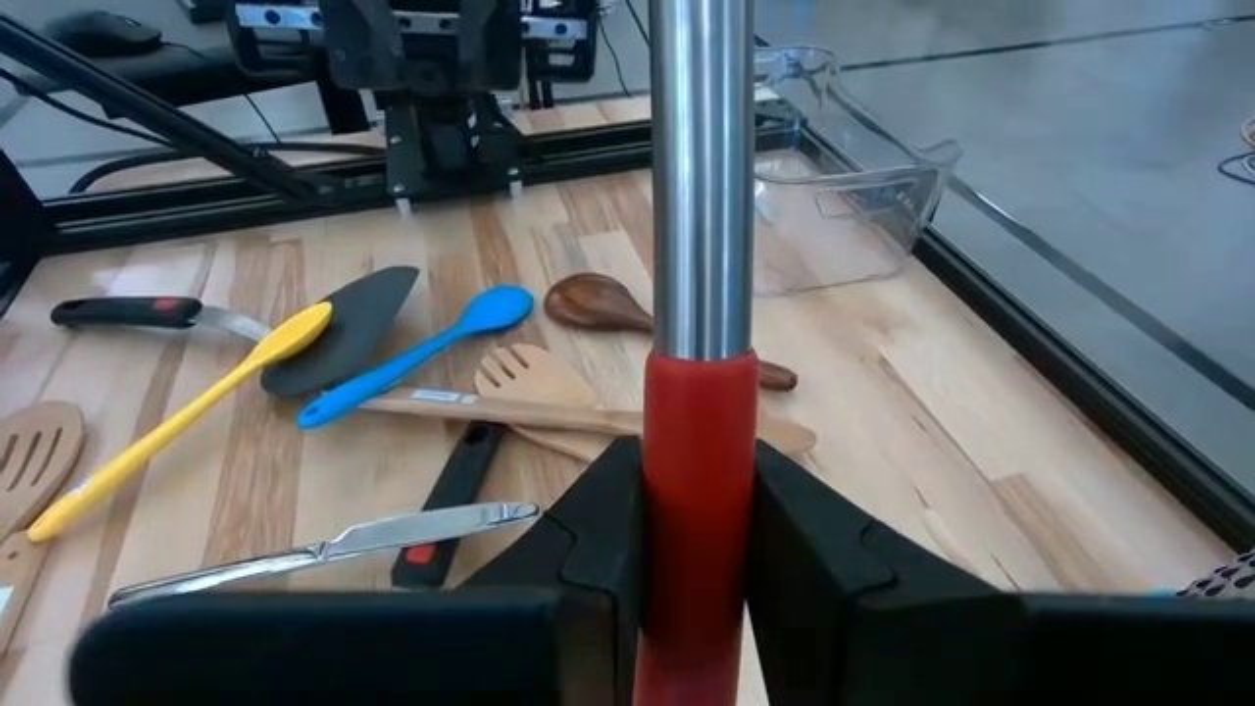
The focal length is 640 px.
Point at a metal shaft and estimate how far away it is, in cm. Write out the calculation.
Position in the image: (701, 179)
Edge pixels: (653, 180), (752, 180)
Span in the image = 752 - 653 = 99 px
Real span ~ 1.3 cm
Depth = focal length * real span / span in the image = 640 * 1.3 / 99 = 8.4 cm
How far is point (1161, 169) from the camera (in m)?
2.490
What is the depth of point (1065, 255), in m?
2.071
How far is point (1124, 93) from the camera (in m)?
3.039
